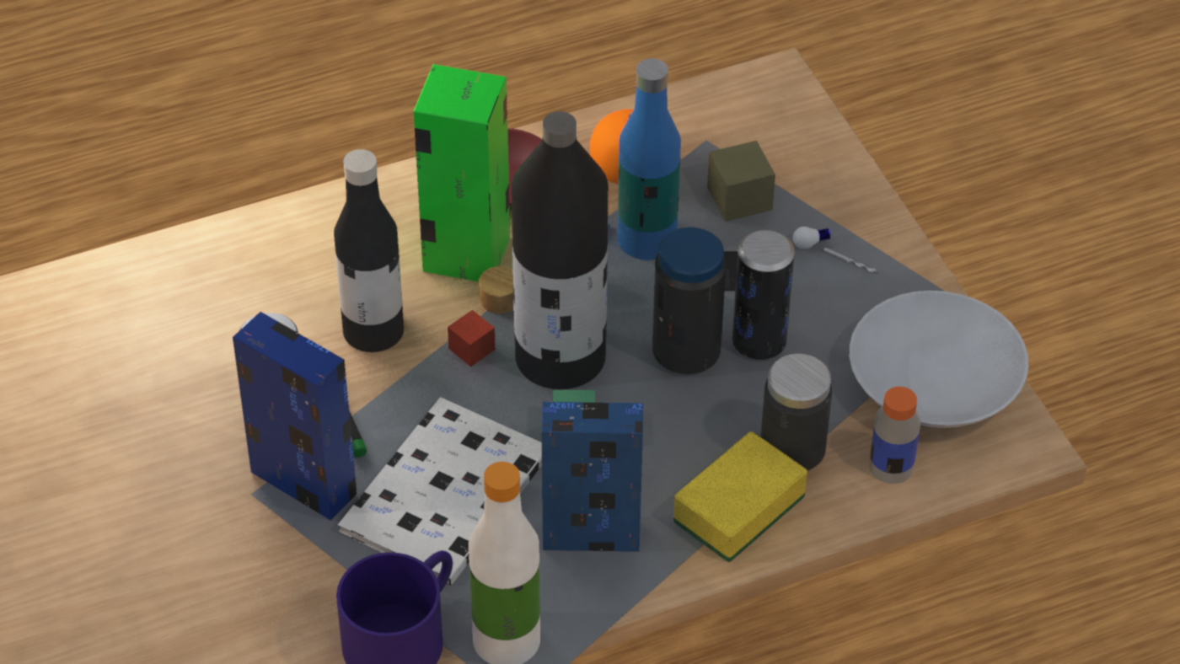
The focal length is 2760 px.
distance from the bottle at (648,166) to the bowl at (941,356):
1.1 feet
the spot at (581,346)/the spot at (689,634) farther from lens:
The spot at (689,634)
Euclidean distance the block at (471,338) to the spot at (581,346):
0.4 feet
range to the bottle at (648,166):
8.7 feet
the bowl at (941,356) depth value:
8.8 feet
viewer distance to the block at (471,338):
8.7 feet
